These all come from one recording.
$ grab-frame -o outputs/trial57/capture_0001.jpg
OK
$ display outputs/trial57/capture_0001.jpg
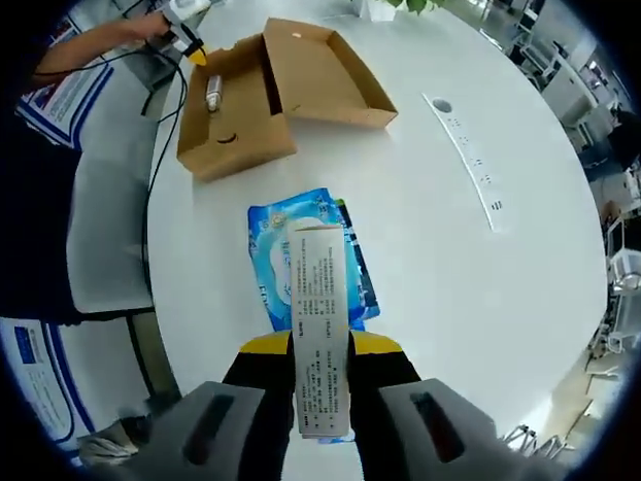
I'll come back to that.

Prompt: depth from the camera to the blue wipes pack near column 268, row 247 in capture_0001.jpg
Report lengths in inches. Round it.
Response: Depth: 10 inches.

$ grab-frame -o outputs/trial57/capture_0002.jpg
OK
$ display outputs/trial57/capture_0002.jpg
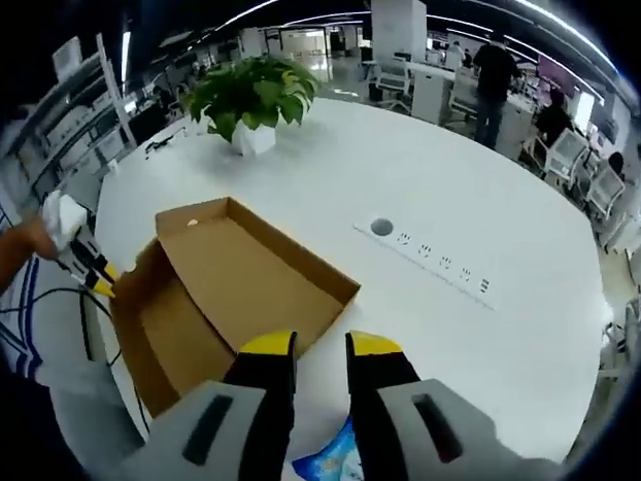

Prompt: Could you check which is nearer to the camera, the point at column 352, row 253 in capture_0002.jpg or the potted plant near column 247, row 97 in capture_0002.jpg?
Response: Looks like the point at column 352, row 253 in capture_0002.jpg.

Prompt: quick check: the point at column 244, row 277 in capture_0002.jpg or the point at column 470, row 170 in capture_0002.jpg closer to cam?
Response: The point at column 244, row 277 in capture_0002.jpg is nearer.

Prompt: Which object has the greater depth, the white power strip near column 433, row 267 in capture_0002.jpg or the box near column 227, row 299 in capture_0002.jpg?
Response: The white power strip sits farther back.

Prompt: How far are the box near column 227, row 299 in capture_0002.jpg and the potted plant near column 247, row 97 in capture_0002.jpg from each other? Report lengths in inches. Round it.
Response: That's roughly 18 inches.

